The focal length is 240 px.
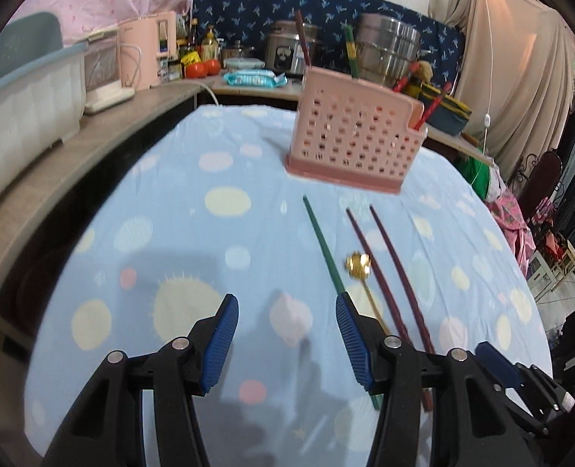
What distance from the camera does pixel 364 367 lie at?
6.9cm

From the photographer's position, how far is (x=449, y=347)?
170 mm

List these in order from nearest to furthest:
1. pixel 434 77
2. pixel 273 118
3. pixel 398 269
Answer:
pixel 398 269 < pixel 273 118 < pixel 434 77

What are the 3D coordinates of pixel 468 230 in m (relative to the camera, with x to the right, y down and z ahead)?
(0.302, -0.005, 0.305)

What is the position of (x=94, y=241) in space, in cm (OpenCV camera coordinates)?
(-20.7, 0.8, 19.0)

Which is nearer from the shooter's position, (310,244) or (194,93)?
(310,244)

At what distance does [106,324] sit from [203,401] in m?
0.102

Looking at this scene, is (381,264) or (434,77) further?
(434,77)

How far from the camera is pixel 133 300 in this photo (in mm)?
161

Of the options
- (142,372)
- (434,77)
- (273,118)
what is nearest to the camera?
(142,372)

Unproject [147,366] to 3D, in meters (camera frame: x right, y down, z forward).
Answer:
(-0.048, 0.046, 0.061)

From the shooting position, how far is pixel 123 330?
14.2 centimetres

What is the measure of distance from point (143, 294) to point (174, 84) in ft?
2.020

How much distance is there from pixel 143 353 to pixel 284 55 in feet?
3.235

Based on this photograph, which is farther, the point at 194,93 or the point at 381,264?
the point at 194,93

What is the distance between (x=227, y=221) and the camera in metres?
0.238

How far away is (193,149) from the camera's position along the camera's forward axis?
1.073 ft

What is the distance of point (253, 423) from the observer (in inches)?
4.65

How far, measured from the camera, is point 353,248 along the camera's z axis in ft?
0.785

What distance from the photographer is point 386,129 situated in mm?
262

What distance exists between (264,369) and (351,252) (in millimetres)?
144

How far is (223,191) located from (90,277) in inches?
7.11

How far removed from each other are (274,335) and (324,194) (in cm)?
19.0
